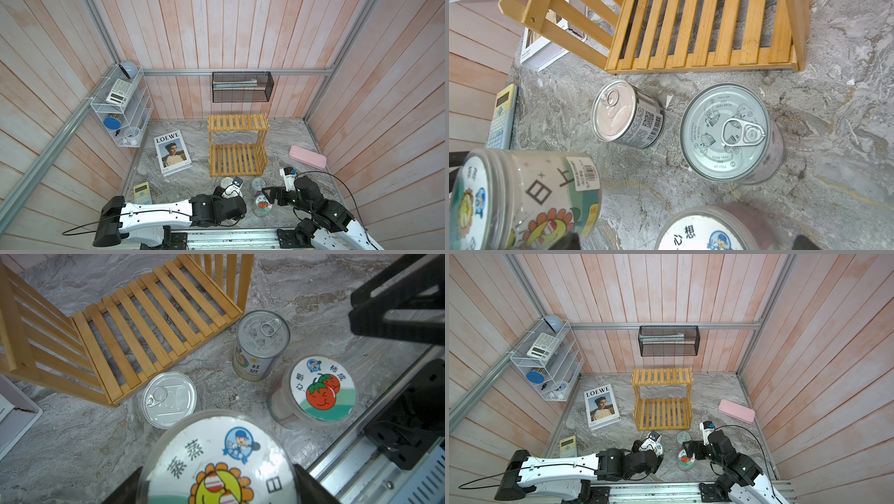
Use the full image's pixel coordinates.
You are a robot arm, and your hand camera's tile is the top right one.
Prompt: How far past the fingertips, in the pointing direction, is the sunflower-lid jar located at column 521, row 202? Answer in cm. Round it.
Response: approx. 5 cm

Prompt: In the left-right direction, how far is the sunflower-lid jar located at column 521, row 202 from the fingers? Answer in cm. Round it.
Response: 11 cm left

